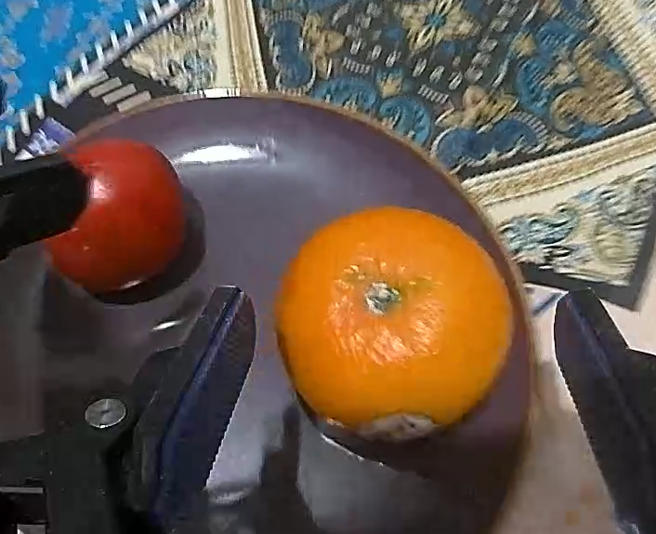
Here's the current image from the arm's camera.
Compare the depth of point (x=626, y=70) and point (x=524, y=344). Which is farther?
(A) point (x=524, y=344)
(B) point (x=626, y=70)
-> (B)
Is the camera closer to point (x=385, y=306) than to point (x=632, y=124)?
(A) Yes
(B) No
-> (A)
What is the distance between the camera and point (x=189, y=164)?
(A) 29 centimeters
(B) 20 centimeters
(C) 42 centimeters
(D) 14 centimeters
-> (B)
Tell me the distance between the camera and point (x=362, y=161).
(A) 12 centimeters
(B) 8 centimeters
(C) 31 centimeters
(D) 20 centimeters
-> (D)
depth from camera for point (x=292, y=135)
(A) 20 centimeters
(B) 14 centimeters
-> (A)
